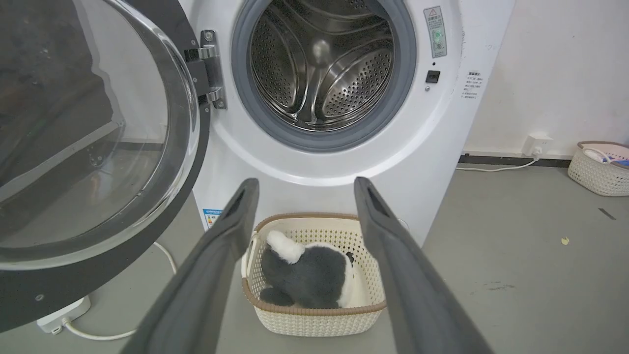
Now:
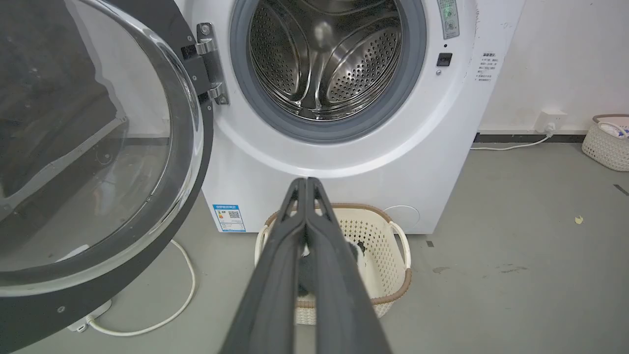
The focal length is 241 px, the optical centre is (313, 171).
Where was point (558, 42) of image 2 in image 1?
[543, 70]
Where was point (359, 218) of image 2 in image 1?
[349, 229]
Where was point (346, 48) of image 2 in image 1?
[342, 66]
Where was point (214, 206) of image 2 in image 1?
[204, 211]
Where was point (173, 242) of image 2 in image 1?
[159, 246]
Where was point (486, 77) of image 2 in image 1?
[471, 95]
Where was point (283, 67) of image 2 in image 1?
[281, 80]
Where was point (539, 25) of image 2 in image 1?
[525, 54]
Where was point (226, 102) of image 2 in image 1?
[223, 106]
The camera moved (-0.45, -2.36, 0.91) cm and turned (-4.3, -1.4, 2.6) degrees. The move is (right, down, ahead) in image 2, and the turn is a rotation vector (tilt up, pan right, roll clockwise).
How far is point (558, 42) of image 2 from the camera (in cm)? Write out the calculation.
Same point in image 1: (543, 70)
Lens distortion: too large to triangulate
Estimated depth: about 82.5 cm
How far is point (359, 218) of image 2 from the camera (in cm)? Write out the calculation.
Same point in image 1: (349, 229)
Lens distortion: small
Corrected for the turn = (349, 229) rotated by (4.3, 1.4, -2.6) degrees = (357, 209)
Shift in y = 209 - 218 = -9 px, too small to triangulate
Estimated depth: about 60.0 cm
